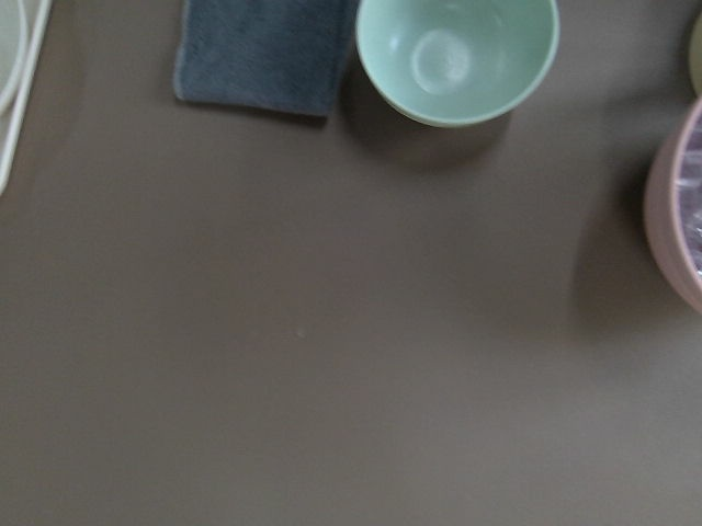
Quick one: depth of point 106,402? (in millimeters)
392
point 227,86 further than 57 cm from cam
Nope.
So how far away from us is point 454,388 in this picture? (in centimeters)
38.1
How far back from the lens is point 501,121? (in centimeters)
39.3
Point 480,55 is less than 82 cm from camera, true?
Yep.
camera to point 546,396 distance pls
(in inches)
14.9
